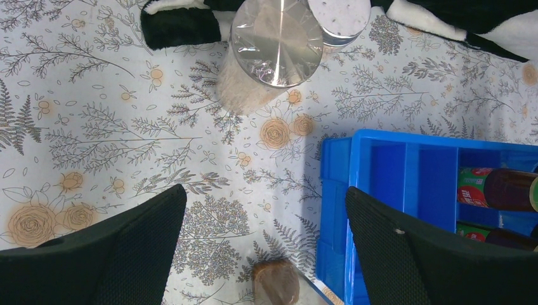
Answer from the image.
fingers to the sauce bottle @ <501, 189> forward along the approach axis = 94 mm
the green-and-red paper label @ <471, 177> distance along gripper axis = 124 mm
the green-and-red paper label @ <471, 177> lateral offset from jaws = right 266 mm
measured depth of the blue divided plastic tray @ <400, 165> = 338 mm
